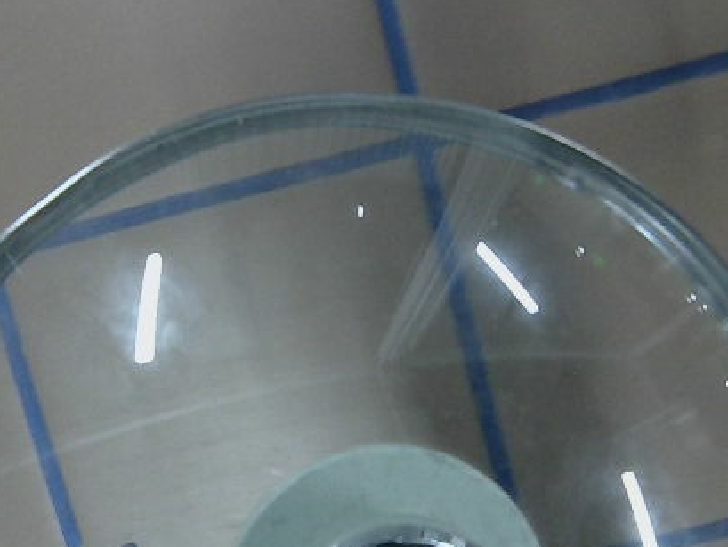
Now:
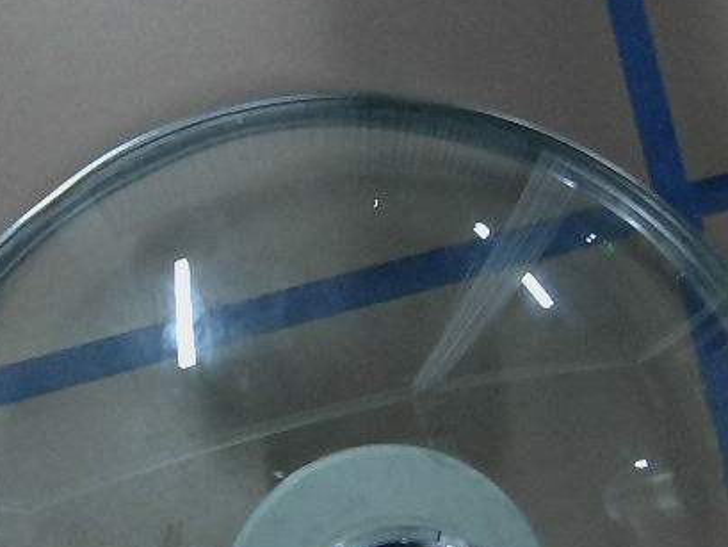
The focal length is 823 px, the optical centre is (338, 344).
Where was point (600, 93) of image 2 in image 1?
[381, 81]
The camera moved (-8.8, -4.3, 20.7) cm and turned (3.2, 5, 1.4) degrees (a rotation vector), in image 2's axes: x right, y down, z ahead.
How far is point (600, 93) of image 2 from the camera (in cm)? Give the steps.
In image 1: (381, 81)
Lens distortion: small
Corrected for the turn = (381, 81) rotated by (-3.2, -5, -1.4) degrees = (303, 131)
Disparity in x = 303 - 600 = -297 px
Pixels from centre = 303 - 338 = -35 px
Depth = (focal length * move right - pixels from centre * move ahead) / disparity = (823 * (-8.8) - (-35) * 20.7) / (-297) = (-7242.4 - (-724.5)) / (-297) = -6517.9 / (-297) = 21.9 cm
